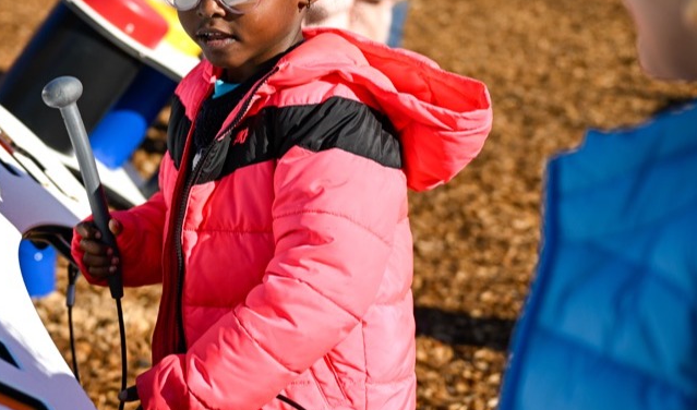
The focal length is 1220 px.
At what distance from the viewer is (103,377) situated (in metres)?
4.00

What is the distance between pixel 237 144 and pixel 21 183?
0.45 meters

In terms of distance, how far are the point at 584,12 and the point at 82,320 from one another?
10018mm

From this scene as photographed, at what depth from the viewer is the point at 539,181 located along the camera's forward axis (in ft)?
22.1

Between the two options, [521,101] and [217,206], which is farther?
[521,101]

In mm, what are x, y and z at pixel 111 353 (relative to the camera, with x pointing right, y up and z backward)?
(-825, -520, -4233)

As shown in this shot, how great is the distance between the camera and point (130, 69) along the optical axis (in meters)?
4.78

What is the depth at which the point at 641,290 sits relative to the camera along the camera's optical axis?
106cm

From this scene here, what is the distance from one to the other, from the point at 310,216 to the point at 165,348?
402 millimetres

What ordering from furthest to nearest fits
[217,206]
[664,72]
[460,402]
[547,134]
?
[547,134], [460,402], [217,206], [664,72]

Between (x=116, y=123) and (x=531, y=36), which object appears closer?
(x=116, y=123)

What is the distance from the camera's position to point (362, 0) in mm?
5563

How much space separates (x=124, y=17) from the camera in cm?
469

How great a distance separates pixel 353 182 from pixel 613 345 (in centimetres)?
77

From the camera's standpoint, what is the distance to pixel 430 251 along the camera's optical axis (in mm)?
5525

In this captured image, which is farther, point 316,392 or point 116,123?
point 116,123

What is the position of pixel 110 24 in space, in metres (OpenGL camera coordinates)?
(-0.93, 0.70, -4.68)

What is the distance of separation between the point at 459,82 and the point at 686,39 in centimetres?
81

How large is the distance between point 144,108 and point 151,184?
19.9 inches

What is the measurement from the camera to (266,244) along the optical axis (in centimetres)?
185

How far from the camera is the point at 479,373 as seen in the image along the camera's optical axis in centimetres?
421

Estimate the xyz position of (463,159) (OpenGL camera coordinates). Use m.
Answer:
(0.18, 0.07, -1.98)

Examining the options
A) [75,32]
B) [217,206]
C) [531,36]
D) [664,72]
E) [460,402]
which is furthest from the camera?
[531,36]
